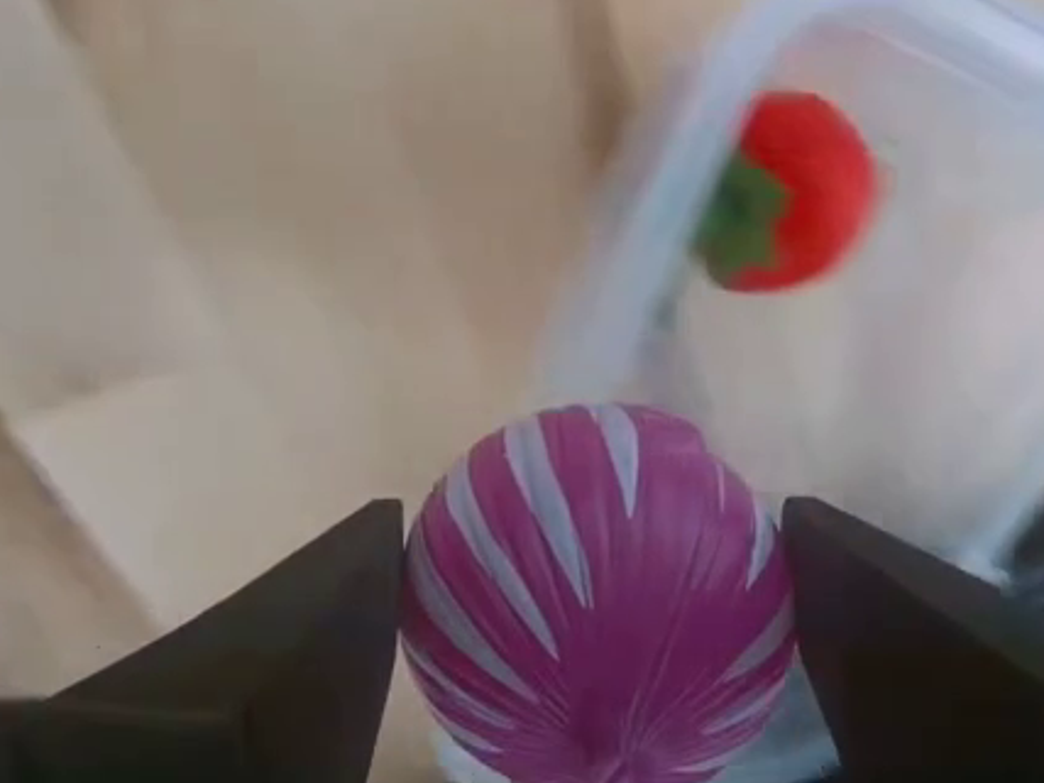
**Question:** In the horizontal range covered by the purple-and-white striped ball and the red strawberry at 788,209, is the red strawberry at 788,209 at the right or left end?
**Answer:** Right.

**Question:** Which way should the red strawberry at 788,209 slide to get farther from the centre of the photo, right or left?
**Answer:** Right.

**Question:** If the picture loses rows of pixels from its top, does the red strawberry at 788,209 outlast the purple-and-white striped ball?
**Answer:** No.

**Question:** Dragging both straight at the camera, does the red strawberry at 788,209 reach it after the purple-and-white striped ball?
**Answer:** Yes.

